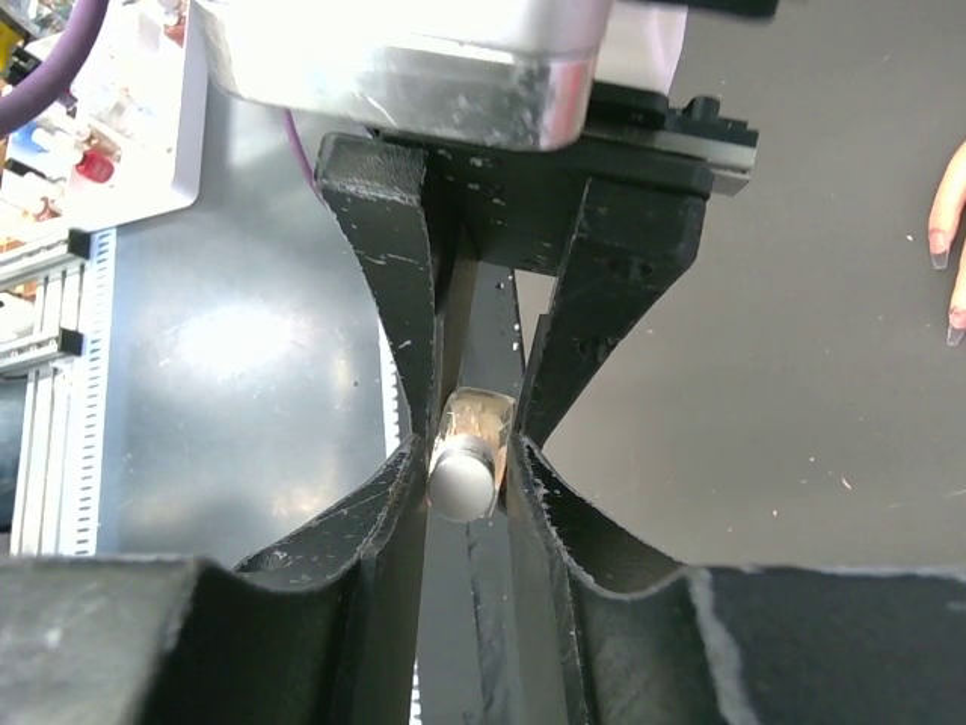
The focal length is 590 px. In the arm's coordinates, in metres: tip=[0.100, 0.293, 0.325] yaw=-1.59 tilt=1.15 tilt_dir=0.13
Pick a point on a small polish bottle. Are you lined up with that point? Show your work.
Small polish bottle: pixel (468, 464)
Spot straight below the gripper: (468, 447)
Gap right in the picture ≈ 0.004 m
Gap up in the picture ≈ -0.005 m
Picture right, in the arm's axes = (cos(yaw), sin(yaw)) = (cos(-1.59), sin(-1.59)) = (-0.019, -1.000)
Picture up, in the arm's axes = (-sin(yaw), cos(yaw)) = (1.000, -0.019)
Move = gap right · picture right + gap up · picture up = 0.004 · (-0.019, -1.000) + (-0.005) · (1.000, -0.019) = (-0.005, -0.004) m
New position = tip + move = (0.100, 0.293) + (-0.005, -0.004) = (0.095, 0.289) m
Distance to move = √((-0.005)² + (-0.004)²) = 0.006 m
Lined up (within 0.02 m)? 0.006 < 0.02, so yes
